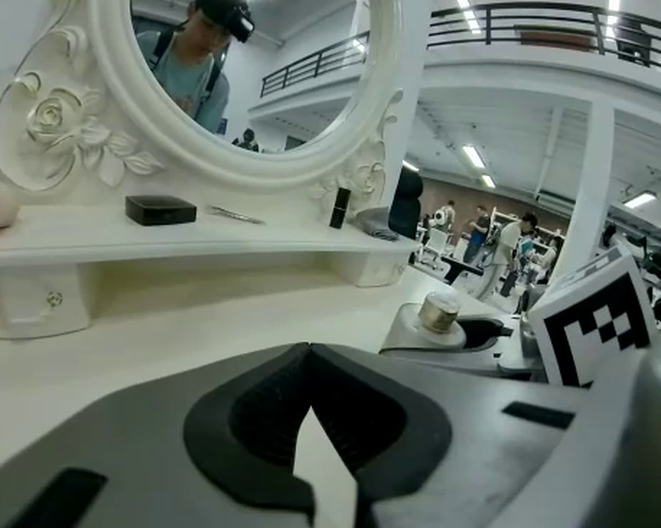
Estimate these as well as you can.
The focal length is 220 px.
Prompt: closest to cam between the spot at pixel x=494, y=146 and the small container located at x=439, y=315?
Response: The small container located at x=439, y=315.

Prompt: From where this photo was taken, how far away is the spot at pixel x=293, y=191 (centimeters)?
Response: Approximately 34 centimeters.

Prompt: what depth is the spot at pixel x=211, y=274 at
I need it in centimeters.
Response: Approximately 29 centimeters.

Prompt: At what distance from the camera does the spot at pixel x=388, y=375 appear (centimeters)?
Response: Approximately 8 centimeters.

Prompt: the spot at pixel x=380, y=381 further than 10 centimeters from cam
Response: Nope.

